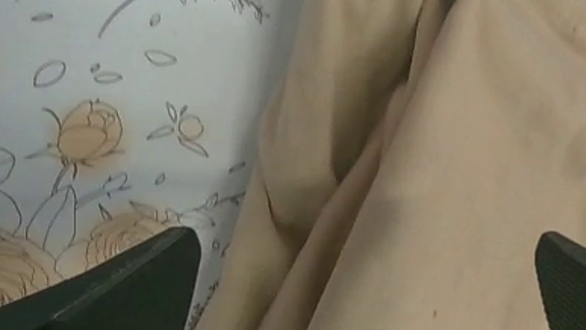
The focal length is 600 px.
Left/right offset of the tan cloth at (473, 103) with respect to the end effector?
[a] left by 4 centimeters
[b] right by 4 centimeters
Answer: b
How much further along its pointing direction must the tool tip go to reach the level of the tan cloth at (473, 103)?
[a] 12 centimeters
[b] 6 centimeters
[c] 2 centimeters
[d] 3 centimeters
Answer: b
